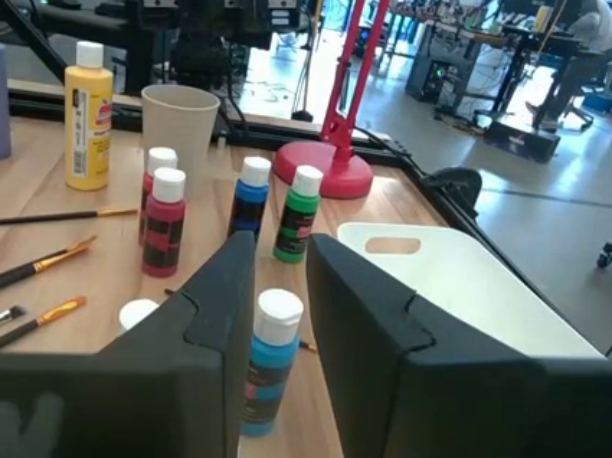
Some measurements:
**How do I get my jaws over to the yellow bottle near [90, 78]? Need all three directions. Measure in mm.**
170 mm left, then 5 mm up, then 399 mm forward

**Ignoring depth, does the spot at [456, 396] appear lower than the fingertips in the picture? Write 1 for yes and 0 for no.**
1

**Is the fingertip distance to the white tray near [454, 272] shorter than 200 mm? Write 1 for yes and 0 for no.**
0

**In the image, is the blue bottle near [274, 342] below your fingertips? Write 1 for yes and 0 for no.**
1

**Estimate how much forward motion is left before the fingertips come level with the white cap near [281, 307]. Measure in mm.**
133 mm

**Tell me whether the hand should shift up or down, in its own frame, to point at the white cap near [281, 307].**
down

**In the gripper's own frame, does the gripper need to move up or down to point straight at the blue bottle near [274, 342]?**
down

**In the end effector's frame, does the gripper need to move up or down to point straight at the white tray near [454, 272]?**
down

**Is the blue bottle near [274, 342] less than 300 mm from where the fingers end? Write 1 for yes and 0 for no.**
1

